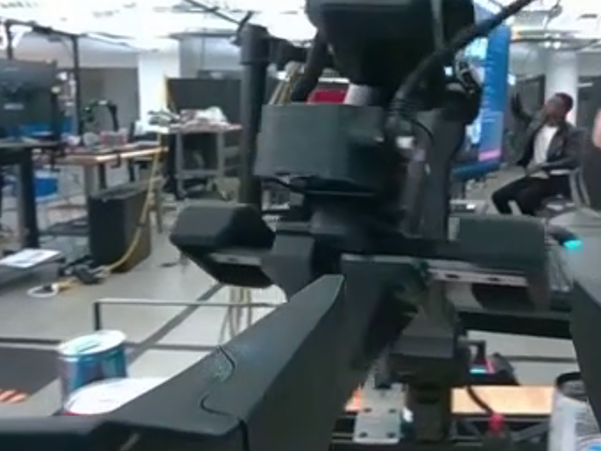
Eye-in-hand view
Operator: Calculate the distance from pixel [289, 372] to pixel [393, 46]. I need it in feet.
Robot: Somewhere around 0.7 feet.
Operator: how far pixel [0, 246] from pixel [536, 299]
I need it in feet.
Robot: roughly 16.7 feet
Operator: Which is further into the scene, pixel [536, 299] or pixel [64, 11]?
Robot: Pixel [64, 11].
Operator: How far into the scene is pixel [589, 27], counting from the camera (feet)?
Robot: Depth: 15.1 feet.
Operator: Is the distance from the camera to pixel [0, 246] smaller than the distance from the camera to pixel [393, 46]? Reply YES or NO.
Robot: NO
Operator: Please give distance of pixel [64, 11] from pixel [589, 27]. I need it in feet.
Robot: Around 15.3 feet.
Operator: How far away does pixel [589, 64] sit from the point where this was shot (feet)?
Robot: Pixel [589, 64] sits about 15.3 feet away.
